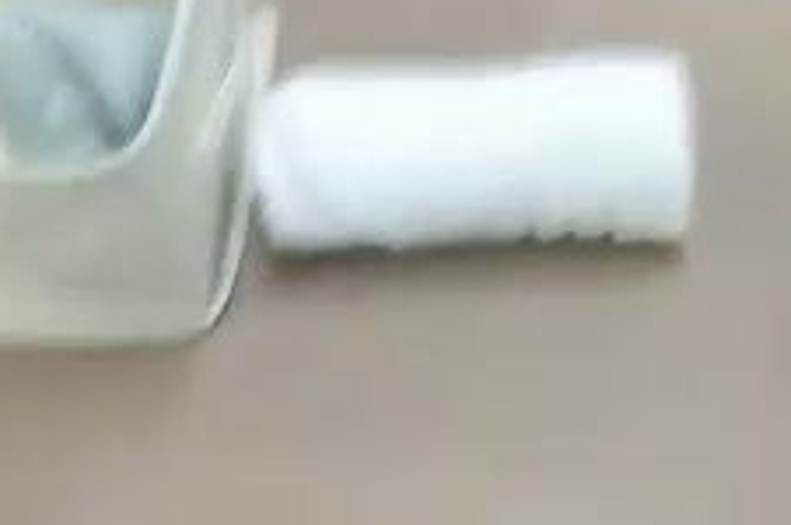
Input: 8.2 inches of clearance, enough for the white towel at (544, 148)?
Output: Yes
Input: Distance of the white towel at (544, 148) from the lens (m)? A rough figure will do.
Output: 0.58 meters
